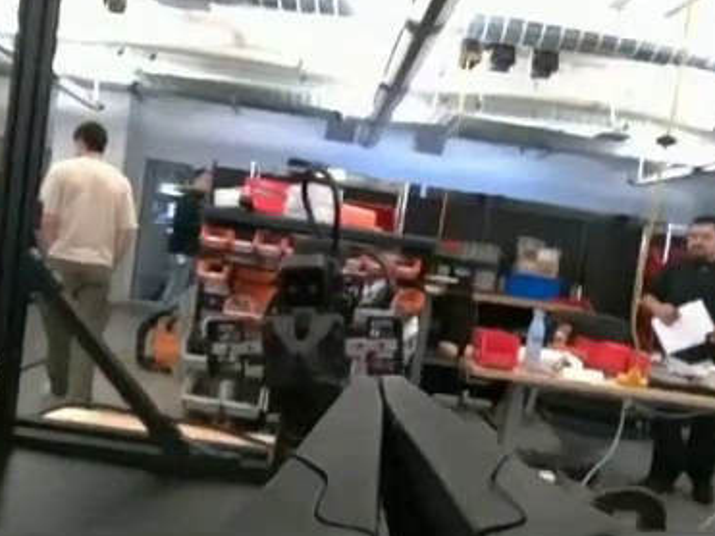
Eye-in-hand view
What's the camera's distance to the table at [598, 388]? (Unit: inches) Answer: Roughly 90.9 in
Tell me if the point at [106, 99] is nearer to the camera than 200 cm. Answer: Nope
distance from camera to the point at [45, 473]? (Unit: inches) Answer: Roughly 24.8 in
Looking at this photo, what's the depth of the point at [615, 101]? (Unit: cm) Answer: Roughly 450.1 cm
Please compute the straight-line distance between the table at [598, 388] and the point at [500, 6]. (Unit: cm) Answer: Roughly 226.3 cm
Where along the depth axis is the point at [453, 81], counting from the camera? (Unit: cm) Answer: Roughly 444.7 cm
